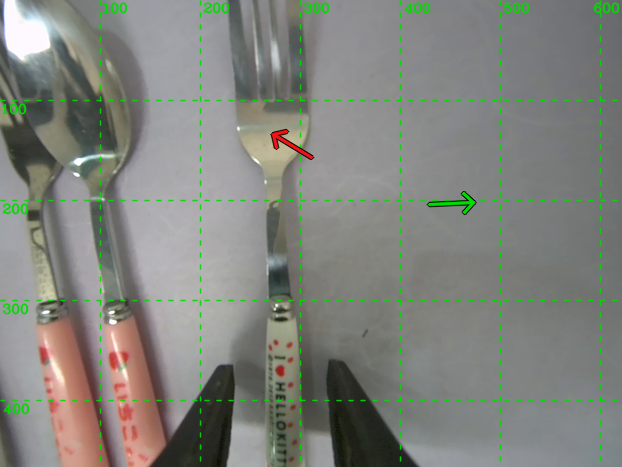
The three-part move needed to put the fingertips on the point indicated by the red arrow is 0.002 metres left, 0.075 metres up and 0.030 metres forward.
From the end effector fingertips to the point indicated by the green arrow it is 0.087 metres.
